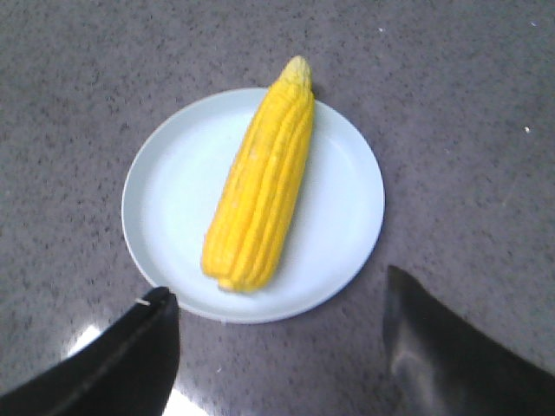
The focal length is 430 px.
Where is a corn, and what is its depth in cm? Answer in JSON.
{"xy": [247, 231], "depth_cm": 26.5}
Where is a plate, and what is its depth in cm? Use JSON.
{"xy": [178, 171], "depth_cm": 33.3}
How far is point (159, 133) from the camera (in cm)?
33.0
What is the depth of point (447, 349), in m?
0.080
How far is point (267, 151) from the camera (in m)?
0.283
